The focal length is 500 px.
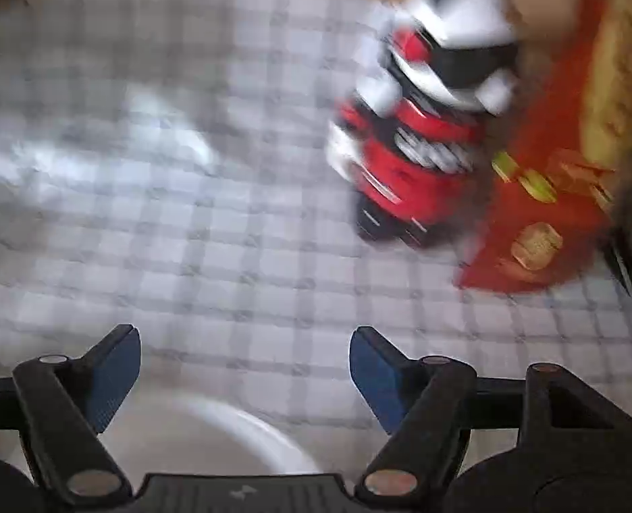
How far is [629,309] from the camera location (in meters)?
0.443

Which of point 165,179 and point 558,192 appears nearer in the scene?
point 558,192

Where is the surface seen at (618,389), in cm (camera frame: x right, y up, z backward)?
(27.4, -12.1, -38.7)

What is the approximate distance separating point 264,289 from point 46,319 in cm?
17.5

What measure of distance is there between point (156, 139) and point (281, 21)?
0.152 m

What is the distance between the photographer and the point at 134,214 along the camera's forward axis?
0.429 metres

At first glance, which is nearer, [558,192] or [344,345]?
[558,192]

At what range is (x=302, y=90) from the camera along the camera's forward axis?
0.453 meters

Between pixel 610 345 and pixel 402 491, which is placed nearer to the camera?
pixel 402 491

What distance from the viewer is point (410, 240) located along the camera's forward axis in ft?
1.475

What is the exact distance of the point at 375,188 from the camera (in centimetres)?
39.9

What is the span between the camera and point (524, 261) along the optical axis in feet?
1.280

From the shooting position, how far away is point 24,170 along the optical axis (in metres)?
0.411

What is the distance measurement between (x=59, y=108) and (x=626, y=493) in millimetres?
488

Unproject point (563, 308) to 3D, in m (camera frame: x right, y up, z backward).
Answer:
(0.232, -0.051, -0.434)

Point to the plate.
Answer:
(204, 437)

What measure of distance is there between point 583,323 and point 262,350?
29.6 centimetres

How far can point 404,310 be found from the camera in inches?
16.25
